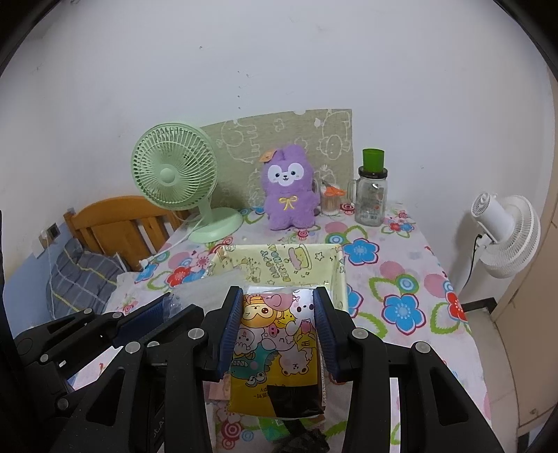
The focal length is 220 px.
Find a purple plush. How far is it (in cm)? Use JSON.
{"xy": [291, 202], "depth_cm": 51.6}
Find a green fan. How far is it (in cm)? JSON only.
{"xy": [173, 158], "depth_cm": 38.5}
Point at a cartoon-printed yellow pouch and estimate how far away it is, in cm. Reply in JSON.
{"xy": [276, 379], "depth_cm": 9.4}
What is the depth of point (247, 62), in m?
0.43
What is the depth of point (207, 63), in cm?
43.2
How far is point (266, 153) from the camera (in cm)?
55.9
